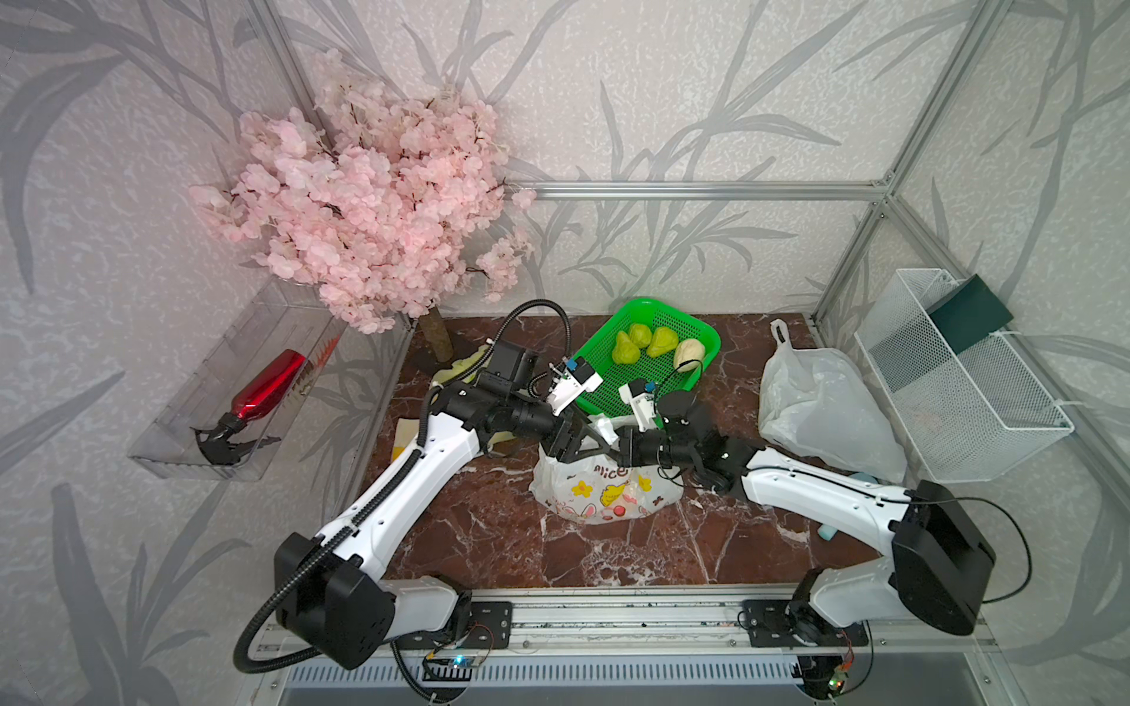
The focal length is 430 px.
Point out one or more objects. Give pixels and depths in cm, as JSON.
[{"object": "pink cherry blossom tree", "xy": [385, 206], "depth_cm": 73.2}, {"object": "green pear with stem", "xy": [624, 352], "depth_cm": 107.1}, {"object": "red black hair brush", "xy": [218, 443], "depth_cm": 59.6}]
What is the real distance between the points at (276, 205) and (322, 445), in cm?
49.8
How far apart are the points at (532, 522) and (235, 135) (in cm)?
83.9
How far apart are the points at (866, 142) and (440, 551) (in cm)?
120.0
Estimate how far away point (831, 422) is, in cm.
95.4
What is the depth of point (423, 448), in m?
0.489
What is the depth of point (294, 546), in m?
0.406
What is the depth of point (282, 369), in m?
0.662
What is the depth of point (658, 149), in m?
0.923
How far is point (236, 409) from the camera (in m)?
0.620
